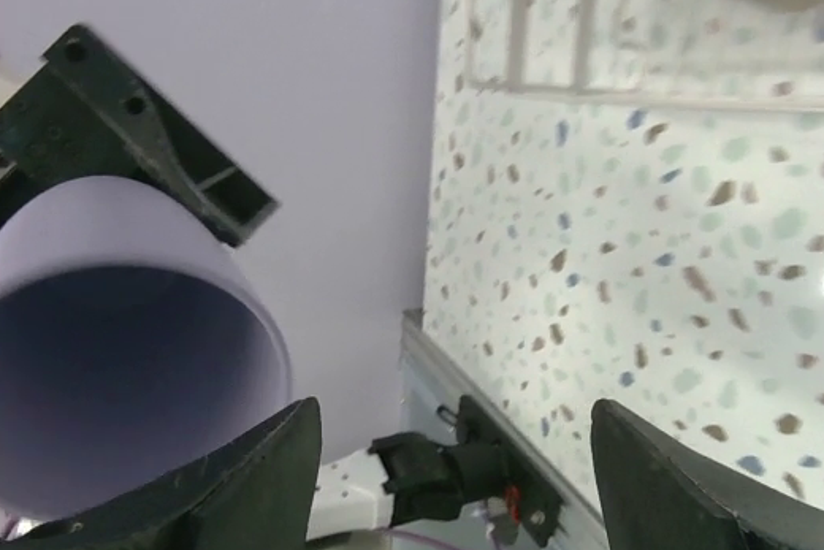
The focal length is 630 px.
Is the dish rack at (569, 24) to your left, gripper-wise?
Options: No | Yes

No

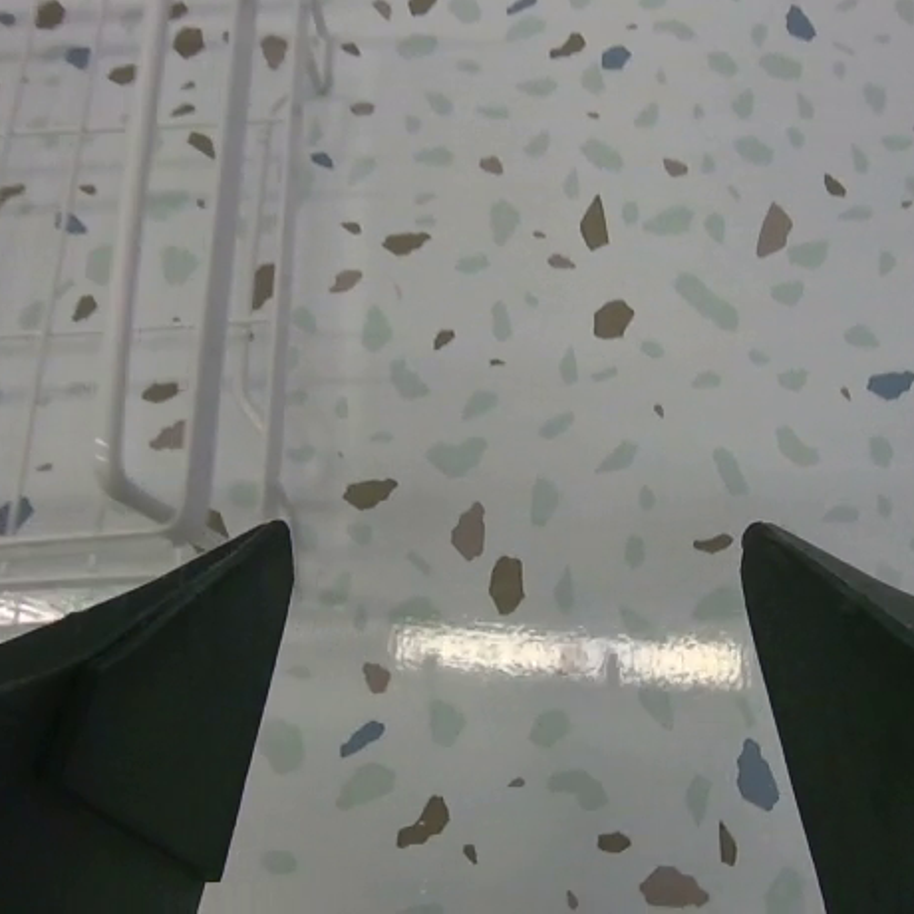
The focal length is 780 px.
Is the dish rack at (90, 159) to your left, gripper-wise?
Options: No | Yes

Yes

